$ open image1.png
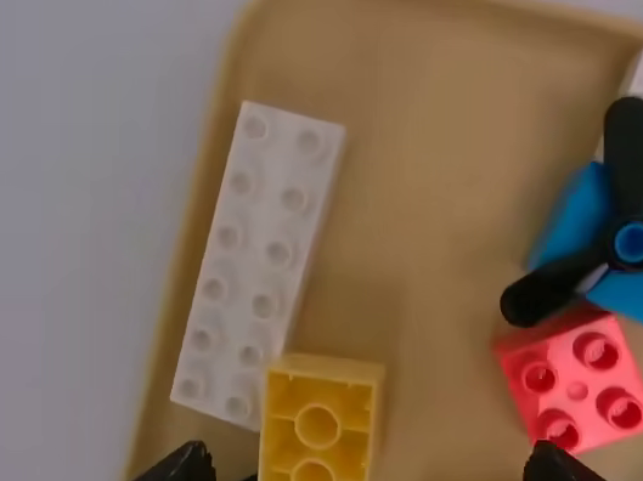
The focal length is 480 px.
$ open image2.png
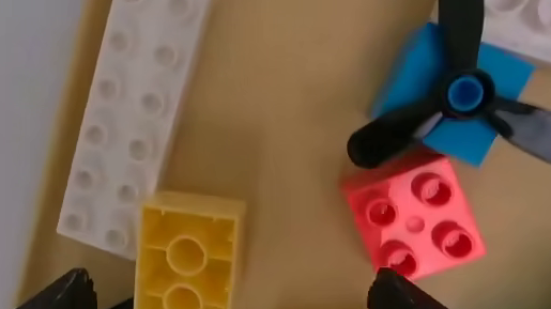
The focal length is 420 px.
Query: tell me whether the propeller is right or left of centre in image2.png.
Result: Right.
